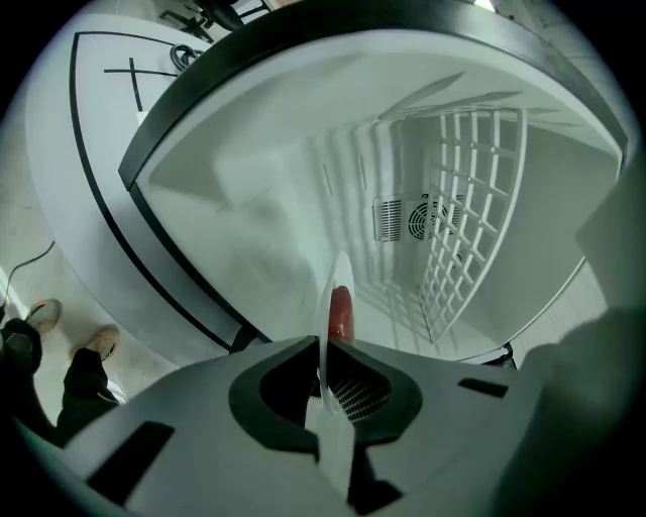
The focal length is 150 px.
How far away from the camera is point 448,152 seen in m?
0.174

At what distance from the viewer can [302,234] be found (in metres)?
0.293

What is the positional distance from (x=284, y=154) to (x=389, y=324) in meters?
0.375

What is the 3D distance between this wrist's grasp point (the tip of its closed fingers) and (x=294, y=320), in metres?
0.137

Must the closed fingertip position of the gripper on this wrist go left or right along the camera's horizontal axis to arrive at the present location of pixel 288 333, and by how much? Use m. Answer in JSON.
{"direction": "left", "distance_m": 0.057}

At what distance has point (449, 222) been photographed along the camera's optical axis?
0.171 metres

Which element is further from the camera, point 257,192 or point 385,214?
point 385,214

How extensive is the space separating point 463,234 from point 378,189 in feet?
0.485

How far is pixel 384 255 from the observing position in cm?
32.6

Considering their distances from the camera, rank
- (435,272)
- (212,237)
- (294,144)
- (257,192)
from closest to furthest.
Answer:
(212,237) < (257,192) < (294,144) < (435,272)

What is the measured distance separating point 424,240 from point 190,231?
1.127 feet

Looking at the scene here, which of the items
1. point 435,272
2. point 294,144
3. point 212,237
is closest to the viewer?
point 212,237

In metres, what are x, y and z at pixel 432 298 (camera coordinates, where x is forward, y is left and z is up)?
(0.253, -0.214, -0.076)

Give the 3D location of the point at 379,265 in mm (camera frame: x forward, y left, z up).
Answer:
(344, -133, -14)

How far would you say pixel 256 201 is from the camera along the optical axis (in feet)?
0.552

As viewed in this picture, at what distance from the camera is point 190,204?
8.8 cm

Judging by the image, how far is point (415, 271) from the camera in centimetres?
33.6

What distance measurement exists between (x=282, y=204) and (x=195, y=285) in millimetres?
164

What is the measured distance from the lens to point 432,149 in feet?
0.550

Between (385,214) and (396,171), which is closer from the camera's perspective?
(396,171)

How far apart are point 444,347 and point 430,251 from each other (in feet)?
0.621

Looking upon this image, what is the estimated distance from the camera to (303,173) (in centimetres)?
22.9

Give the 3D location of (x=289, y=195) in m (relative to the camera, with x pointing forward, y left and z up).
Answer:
(0.252, 0.057, 0.111)

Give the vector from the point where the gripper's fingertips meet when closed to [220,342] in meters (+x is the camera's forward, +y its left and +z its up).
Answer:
(0.045, 0.133, -0.050)

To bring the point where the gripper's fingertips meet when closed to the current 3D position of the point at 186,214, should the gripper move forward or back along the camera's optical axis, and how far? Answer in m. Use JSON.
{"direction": "back", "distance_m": 0.023}

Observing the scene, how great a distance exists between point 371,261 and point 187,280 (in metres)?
0.331

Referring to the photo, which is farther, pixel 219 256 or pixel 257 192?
pixel 257 192
